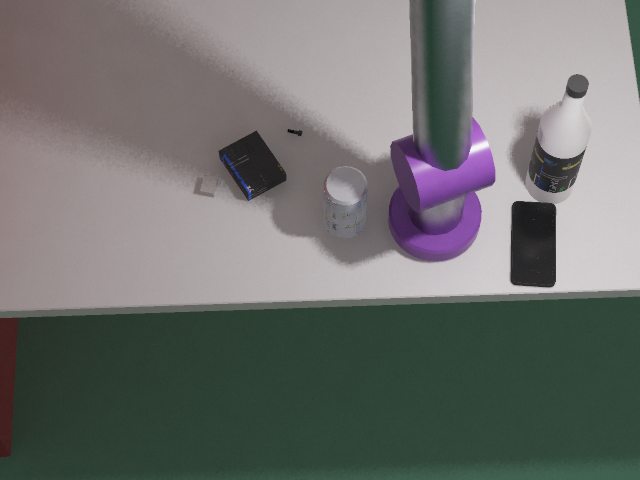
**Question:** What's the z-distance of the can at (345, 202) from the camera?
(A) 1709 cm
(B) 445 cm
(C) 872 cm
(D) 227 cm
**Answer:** (D) 227 cm

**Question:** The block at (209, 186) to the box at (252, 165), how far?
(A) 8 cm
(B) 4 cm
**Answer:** (A) 8 cm

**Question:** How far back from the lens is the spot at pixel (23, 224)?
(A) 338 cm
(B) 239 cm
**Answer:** (B) 239 cm

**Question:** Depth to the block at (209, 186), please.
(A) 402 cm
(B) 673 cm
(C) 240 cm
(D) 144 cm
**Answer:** (C) 240 cm

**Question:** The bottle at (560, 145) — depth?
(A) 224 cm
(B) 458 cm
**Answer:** (A) 224 cm

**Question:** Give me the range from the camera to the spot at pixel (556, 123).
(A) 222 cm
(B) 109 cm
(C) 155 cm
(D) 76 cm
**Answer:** (A) 222 cm

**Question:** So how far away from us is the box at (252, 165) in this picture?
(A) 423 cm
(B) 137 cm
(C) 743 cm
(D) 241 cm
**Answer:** (D) 241 cm

